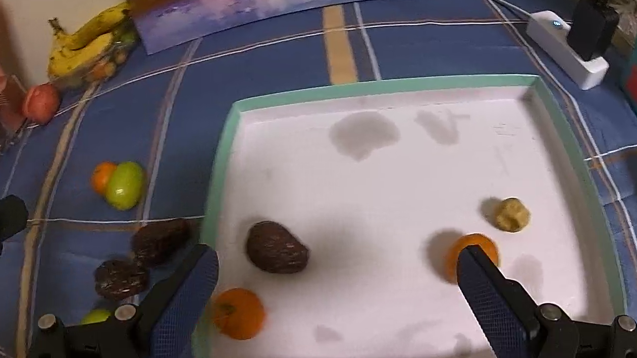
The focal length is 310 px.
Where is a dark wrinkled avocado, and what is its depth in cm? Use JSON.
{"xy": [273, 248], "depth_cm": 19.0}
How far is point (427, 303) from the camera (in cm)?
18.1
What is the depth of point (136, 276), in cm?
20.2
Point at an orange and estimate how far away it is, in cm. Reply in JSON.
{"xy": [240, 314], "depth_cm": 16.7}
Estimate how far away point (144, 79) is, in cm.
37.3
